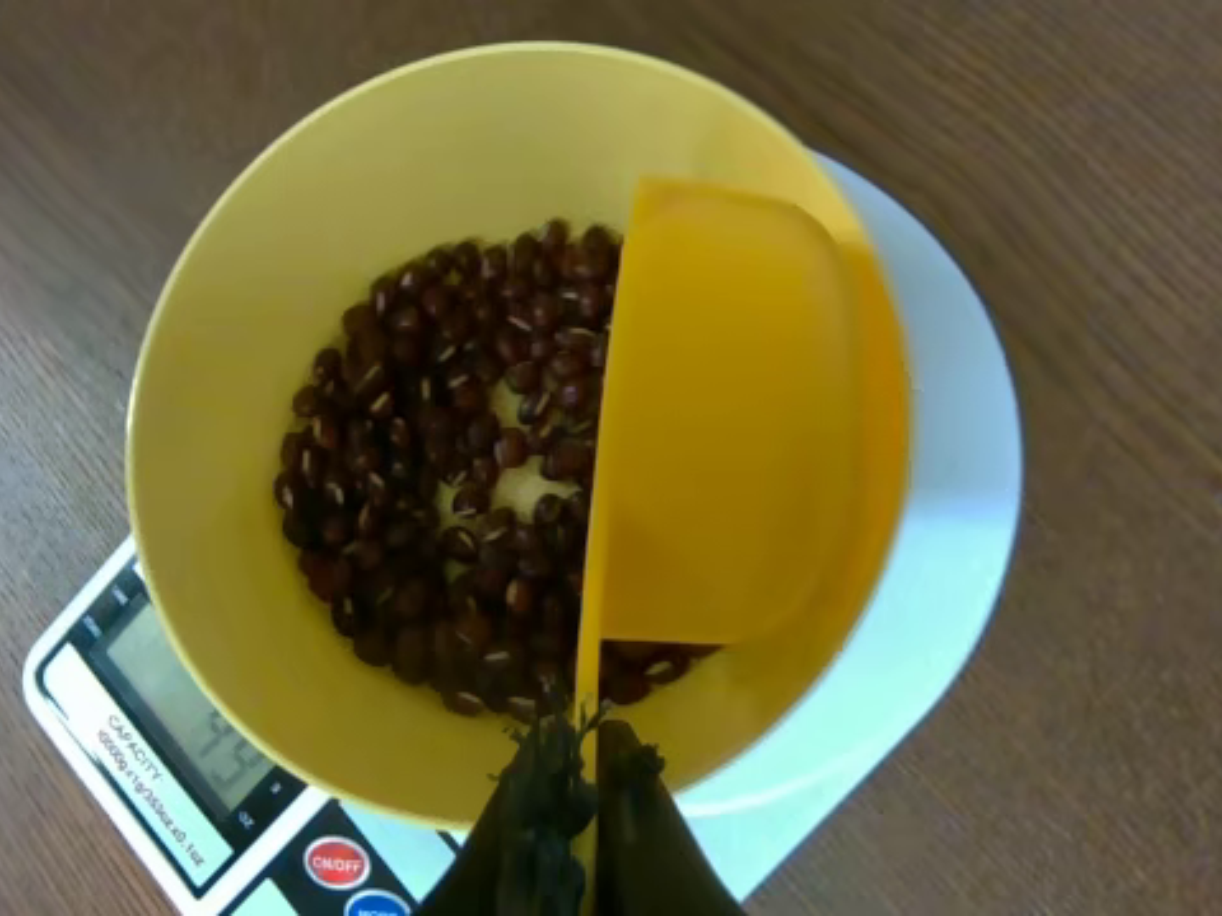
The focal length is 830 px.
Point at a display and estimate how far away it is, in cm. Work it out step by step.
Pixel: (227, 762)
Endpoints: (122, 628), (246, 793)
Apparent size = sqrt((246 - 122)^2 + (793 - 628)^2) = 206 px
Physical size: about 4.9 cm
Depth = focal length * physical size / apparent size = 830 * 4.9 / 206 = 19.7 cm
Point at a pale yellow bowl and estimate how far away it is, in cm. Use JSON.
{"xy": [510, 136], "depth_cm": 14.5}
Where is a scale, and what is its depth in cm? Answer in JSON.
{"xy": [250, 843], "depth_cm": 18.3}
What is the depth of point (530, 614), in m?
0.149
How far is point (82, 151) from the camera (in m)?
0.242
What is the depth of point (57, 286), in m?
0.235
